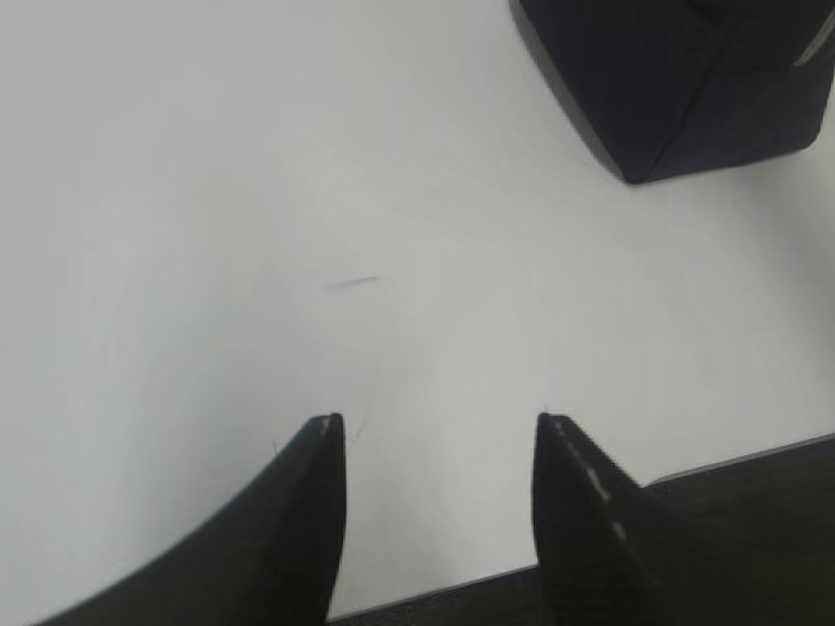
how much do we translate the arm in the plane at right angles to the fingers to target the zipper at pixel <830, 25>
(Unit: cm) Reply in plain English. Getting the TCP in line with the zipper at pixel <830, 25> takes 22.5 cm to the right and 8.2 cm up.
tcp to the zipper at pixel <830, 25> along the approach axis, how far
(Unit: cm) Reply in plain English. The forward distance from the fingertips along the tool axis to the zipper at pixel <830, 25> is 28.8 cm.
